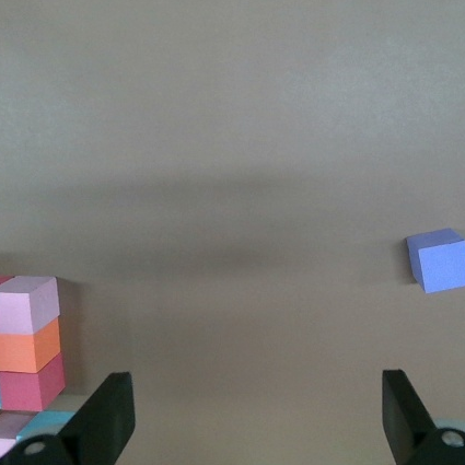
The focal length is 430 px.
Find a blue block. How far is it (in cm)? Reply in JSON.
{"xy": [439, 253], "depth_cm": 51.5}
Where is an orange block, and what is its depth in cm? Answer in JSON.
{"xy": [18, 352], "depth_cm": 57.3}
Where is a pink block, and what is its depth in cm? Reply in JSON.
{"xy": [23, 305], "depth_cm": 55.5}
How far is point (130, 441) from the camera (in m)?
0.663
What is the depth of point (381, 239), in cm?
57.7
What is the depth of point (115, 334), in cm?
62.6
